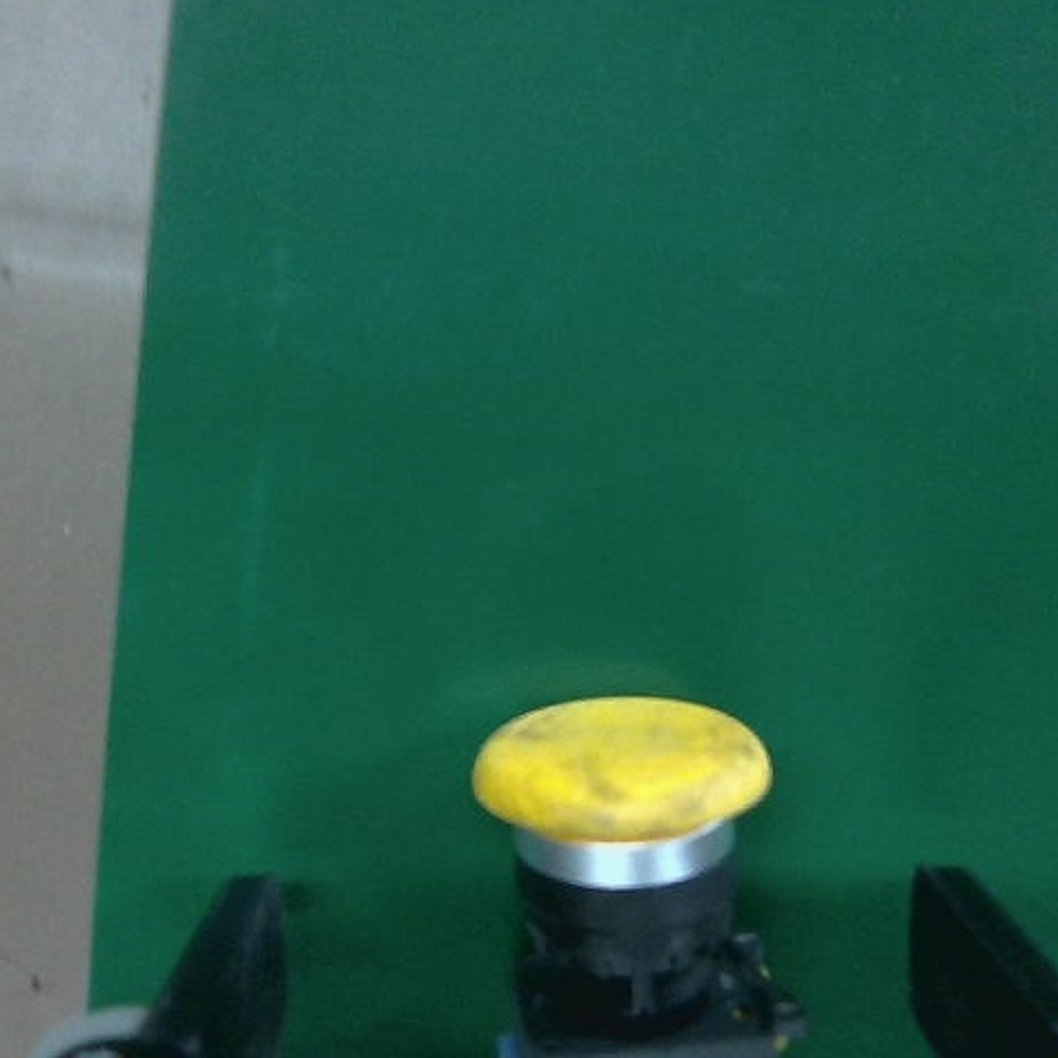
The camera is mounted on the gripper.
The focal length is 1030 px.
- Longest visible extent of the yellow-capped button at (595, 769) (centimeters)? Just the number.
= 4.1
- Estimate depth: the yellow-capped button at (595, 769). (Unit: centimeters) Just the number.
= 13.0
